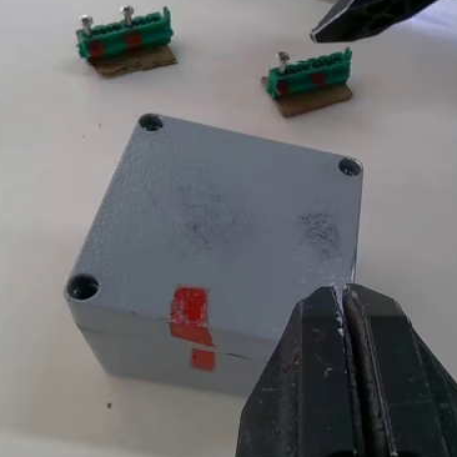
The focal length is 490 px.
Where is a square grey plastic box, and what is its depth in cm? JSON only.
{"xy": [221, 225], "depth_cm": 14.1}
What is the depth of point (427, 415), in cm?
6.2
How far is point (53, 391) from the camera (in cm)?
16.1
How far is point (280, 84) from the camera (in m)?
0.24
